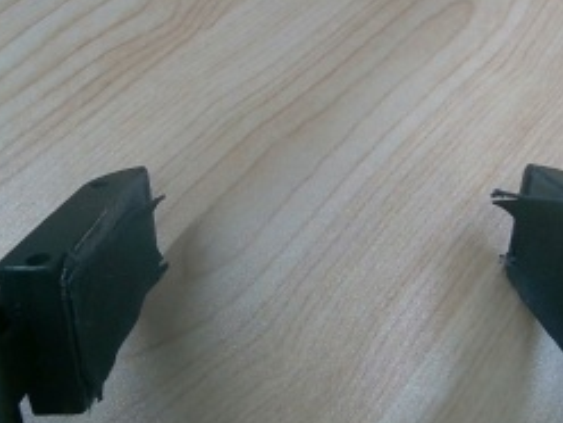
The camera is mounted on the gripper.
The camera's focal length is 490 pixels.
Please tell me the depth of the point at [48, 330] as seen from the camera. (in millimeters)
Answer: 66 millimeters
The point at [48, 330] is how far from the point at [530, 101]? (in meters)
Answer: 0.119 meters
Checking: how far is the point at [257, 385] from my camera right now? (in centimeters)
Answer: 10.0 centimeters
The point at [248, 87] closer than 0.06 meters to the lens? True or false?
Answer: false
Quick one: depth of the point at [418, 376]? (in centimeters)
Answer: 9.9 centimeters
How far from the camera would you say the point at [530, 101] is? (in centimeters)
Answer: 12.4 centimeters
